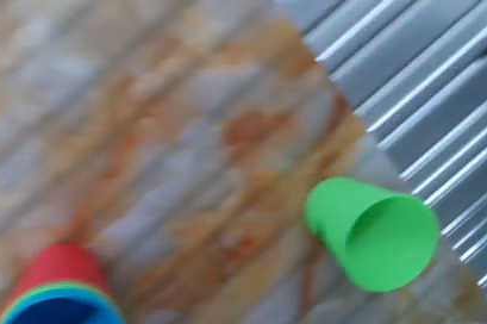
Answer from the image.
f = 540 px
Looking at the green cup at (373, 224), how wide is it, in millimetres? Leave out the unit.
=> 98
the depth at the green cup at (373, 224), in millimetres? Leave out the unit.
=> 452
